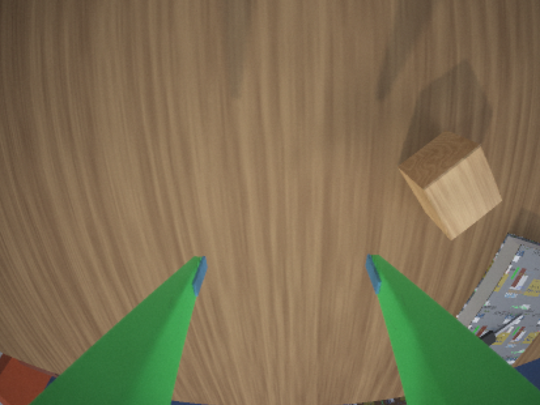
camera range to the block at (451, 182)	0.121 m
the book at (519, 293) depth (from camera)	0.171 m
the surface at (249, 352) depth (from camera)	0.225 m
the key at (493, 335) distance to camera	0.185 m
